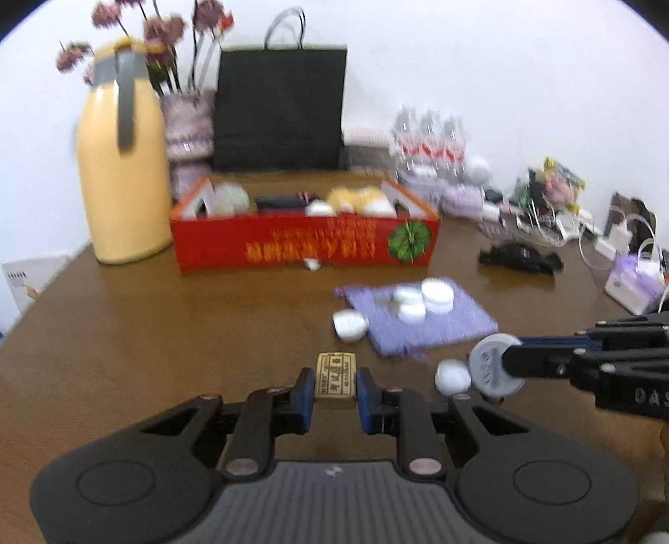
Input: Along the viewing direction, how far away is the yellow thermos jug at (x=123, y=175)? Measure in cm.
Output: Approximately 29.8 centimeters.
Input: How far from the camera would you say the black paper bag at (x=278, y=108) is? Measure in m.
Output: Somewhere near 0.502 meters.
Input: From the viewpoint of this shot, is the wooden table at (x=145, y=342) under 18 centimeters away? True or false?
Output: false
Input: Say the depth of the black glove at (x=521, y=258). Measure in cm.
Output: Looks like 41.0 centimeters.
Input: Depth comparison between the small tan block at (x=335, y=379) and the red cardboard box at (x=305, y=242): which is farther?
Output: The red cardboard box is further.
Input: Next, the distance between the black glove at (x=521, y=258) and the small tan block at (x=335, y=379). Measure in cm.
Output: roughly 39.9 centimeters
